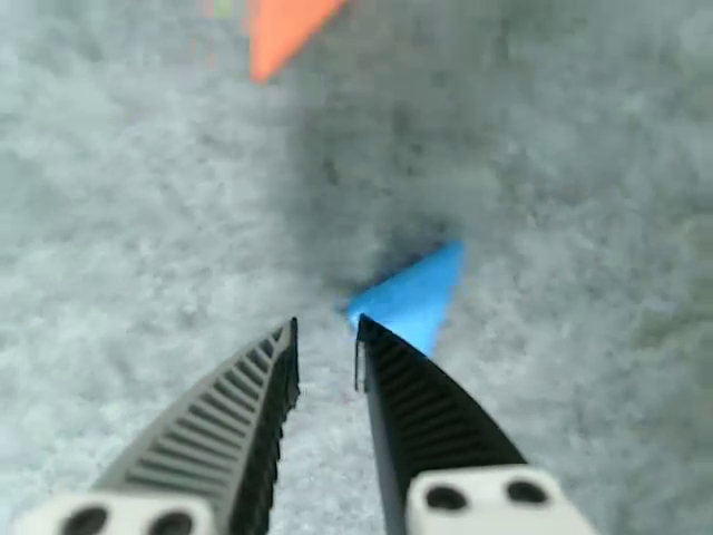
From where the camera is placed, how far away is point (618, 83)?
0.126 m

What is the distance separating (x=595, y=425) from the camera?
16.0 centimetres

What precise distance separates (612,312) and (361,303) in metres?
0.072

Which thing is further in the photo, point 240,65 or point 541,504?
point 240,65

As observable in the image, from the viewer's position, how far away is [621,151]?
133 mm

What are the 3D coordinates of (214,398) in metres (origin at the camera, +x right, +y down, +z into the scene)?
(-0.025, 0.025, 0.095)

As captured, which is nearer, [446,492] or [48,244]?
[446,492]

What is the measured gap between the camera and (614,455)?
0.541 ft

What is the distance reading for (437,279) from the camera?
140mm

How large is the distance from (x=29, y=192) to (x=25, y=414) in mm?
68

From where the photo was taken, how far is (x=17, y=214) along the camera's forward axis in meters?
0.128

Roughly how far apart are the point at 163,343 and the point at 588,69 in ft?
0.439

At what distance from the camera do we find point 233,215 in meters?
0.133

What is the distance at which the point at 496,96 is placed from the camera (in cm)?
12.6

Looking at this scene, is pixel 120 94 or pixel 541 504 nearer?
pixel 541 504

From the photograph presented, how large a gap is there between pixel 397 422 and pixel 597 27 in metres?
0.103

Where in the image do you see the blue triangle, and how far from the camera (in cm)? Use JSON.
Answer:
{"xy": [412, 300], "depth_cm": 14.1}

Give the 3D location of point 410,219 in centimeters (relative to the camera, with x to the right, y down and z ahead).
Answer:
(1.7, -1.2, 13.6)
